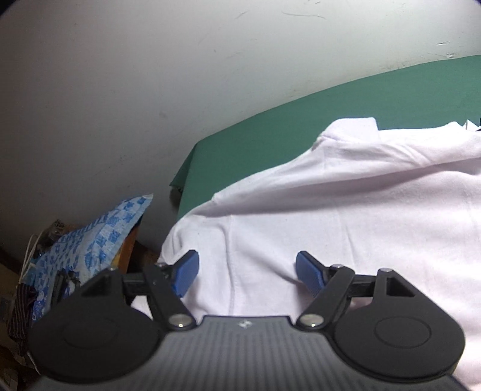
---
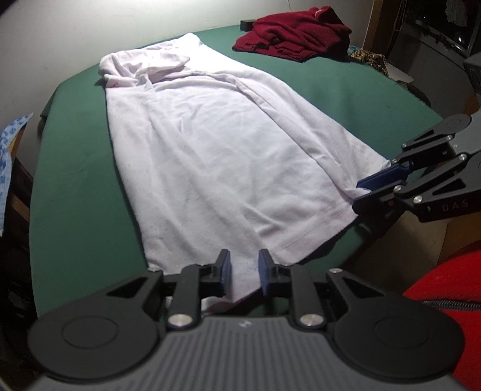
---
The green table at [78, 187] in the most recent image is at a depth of 0.213 m.
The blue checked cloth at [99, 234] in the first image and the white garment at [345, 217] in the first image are 0.371 m apart.
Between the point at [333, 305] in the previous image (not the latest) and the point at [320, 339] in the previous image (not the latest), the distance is 0.020 m.
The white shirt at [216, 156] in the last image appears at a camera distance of 0.238 m.
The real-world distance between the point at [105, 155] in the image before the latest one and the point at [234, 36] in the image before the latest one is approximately 0.352 m.
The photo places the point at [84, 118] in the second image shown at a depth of 0.299 m.
